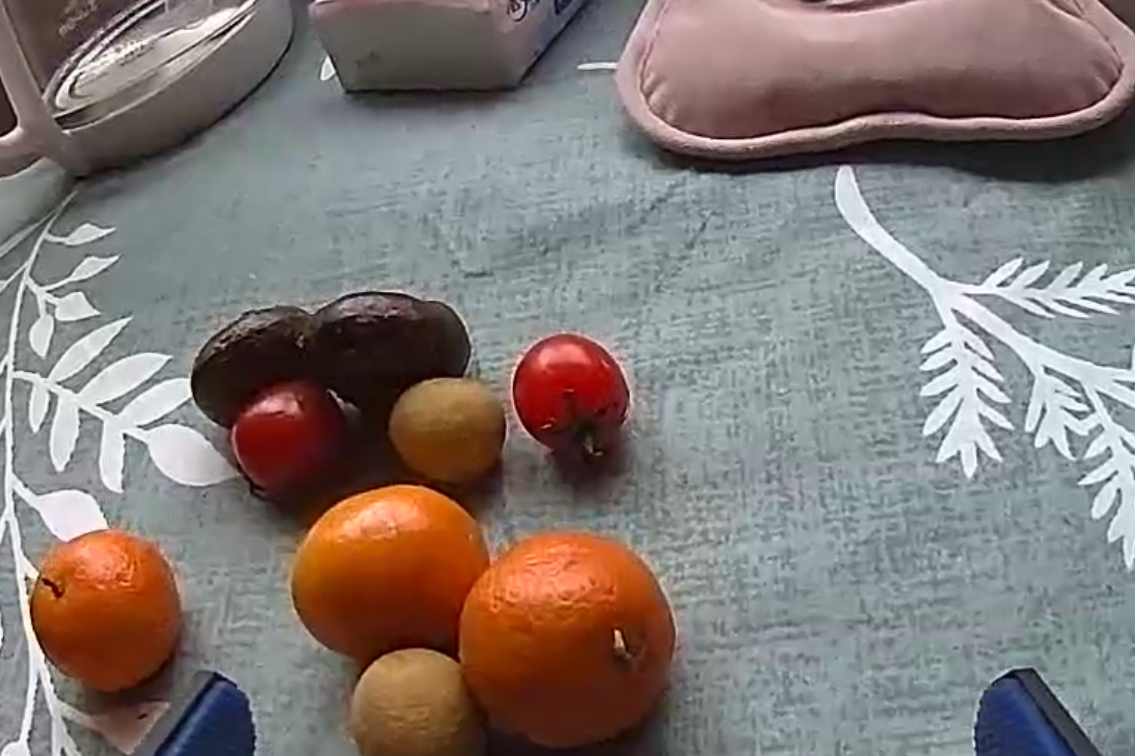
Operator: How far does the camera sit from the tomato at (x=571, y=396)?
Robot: 19.8cm.
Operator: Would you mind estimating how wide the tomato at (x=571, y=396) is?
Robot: 2.7cm.
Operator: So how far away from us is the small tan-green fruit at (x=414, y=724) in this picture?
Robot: 15.7cm.
